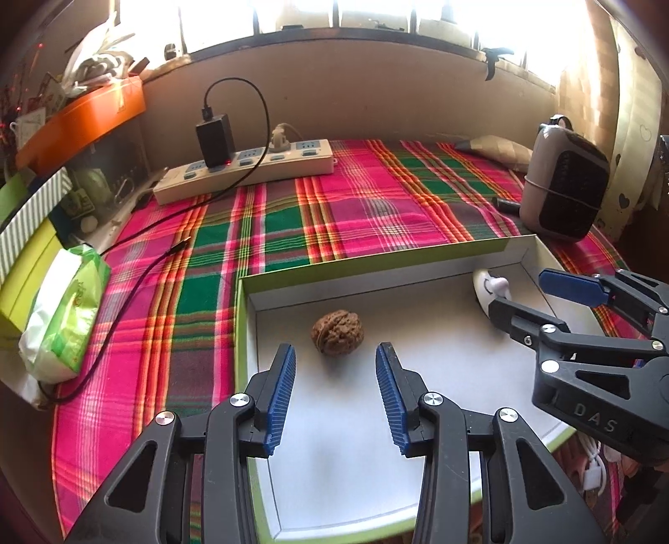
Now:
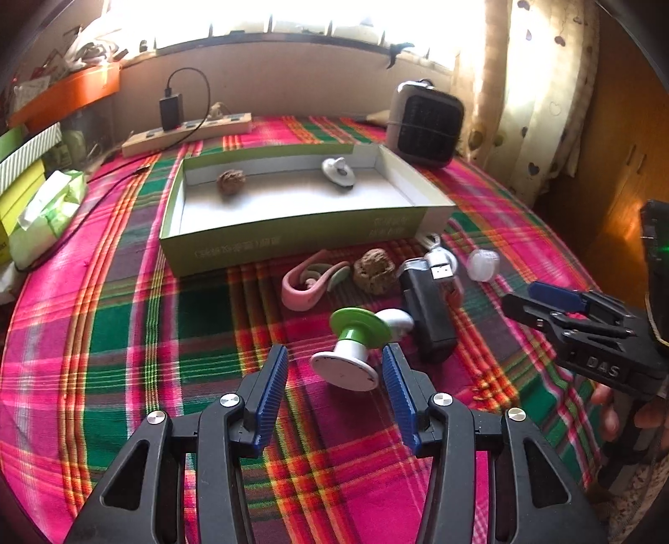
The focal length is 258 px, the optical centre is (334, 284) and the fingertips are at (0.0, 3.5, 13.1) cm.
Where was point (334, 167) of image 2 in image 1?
[495, 295]
